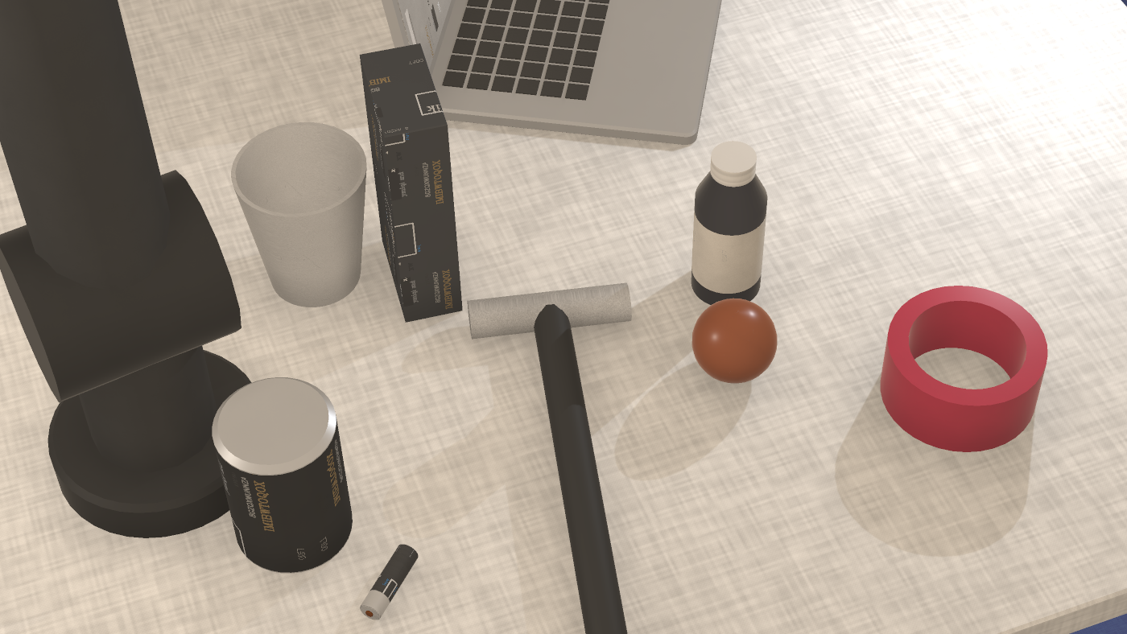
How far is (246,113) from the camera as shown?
1.541m

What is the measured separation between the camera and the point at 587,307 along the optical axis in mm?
1373

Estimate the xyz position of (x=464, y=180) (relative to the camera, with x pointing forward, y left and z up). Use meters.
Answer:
(1.489, 0.073, 0.101)

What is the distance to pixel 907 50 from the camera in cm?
157.6

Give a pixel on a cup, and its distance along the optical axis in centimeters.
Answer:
(303, 183), 141.1 centimeters

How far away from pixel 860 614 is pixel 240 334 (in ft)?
1.531

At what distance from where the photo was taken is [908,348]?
131.1 centimetres

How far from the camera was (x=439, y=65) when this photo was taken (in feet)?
5.103

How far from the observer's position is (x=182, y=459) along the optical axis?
4.178 feet

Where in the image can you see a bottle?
(728, 226)

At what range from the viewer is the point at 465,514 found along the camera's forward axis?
1288 millimetres

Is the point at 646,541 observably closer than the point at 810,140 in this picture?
Yes

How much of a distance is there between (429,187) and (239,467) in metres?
0.236

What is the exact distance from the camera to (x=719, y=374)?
1330 mm

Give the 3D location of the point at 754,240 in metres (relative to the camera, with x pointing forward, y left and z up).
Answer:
(1.358, -0.129, 0.052)

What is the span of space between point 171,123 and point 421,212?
306mm

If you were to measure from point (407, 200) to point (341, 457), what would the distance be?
0.603 feet

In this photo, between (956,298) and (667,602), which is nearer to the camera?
(667,602)

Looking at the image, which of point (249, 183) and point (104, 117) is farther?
point (249, 183)
